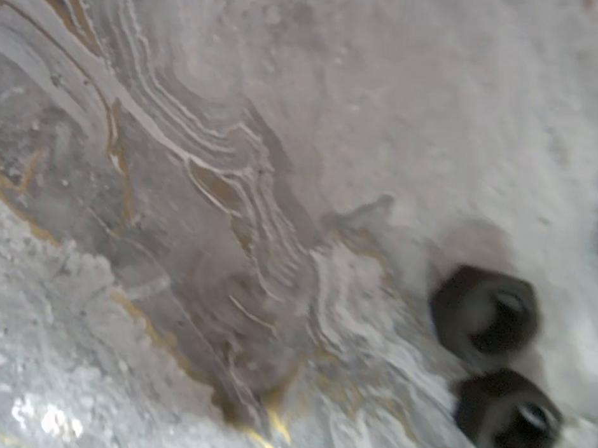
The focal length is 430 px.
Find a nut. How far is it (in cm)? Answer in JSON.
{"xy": [509, 417], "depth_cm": 10.6}
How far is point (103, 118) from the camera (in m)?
0.10
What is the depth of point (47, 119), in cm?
9.9
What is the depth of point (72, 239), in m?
0.10
